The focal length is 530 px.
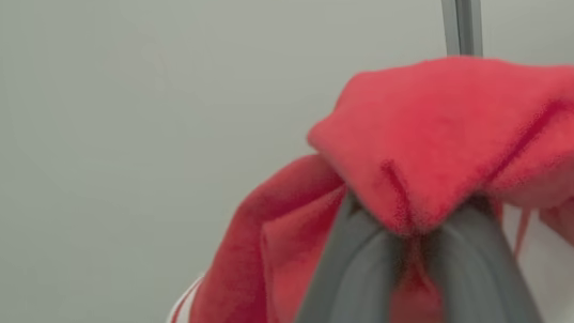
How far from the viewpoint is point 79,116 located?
1.766 ft

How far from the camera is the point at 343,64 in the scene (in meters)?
0.634

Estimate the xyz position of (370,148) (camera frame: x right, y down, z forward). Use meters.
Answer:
(0.013, -0.002, 0.081)

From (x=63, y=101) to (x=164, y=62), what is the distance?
91 mm

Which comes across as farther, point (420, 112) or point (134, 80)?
point (134, 80)

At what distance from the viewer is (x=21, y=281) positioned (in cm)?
57.7

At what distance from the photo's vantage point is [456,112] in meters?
0.082

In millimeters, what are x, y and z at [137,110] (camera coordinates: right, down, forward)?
(-140, -51, 557)

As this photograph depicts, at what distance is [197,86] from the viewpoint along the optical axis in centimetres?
57.2

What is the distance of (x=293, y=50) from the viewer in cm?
60.1

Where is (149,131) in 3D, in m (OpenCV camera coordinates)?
(-0.132, -0.032, 0.571)

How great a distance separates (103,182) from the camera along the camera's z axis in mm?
571

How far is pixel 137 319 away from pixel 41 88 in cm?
27.3

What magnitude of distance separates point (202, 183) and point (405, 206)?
0.551m

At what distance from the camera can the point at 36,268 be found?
57.7 cm

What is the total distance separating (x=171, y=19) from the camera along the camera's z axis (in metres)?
0.536

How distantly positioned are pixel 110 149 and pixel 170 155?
56 mm

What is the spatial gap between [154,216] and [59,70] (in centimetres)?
17.8

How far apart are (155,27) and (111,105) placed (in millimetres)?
84
